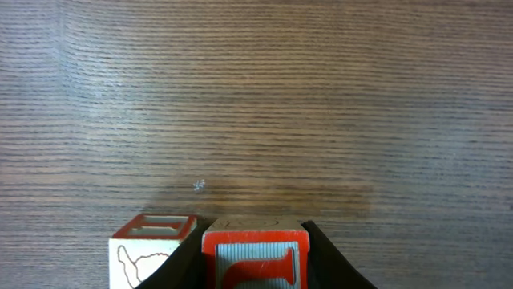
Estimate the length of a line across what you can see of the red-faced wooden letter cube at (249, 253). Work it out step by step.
Real size ≈ 2.9 cm
Edges: (203, 253), (307, 253)
Size in the image = 307 − 203 = 104 px
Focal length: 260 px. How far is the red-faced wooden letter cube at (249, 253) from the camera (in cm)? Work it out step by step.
Distance = focal length × real size / size in the image = 260 × 2.9 / 104 = 7.2 cm
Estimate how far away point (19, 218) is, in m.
0.13
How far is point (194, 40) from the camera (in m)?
0.13
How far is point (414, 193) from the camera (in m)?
0.13
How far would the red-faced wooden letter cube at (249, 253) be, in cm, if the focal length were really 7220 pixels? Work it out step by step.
Distance = focal length × real size / size in the image = 7220 × 2.9 / 104 = 201.3 cm
